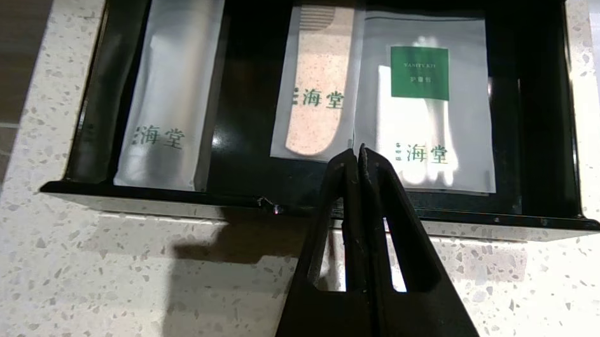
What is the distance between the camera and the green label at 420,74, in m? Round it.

Approximately 0.23 m.

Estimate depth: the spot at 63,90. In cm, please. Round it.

Approximately 25 cm.

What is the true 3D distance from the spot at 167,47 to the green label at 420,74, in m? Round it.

Approximately 0.13 m.

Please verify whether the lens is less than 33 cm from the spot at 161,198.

Yes.

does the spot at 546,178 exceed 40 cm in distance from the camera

No.

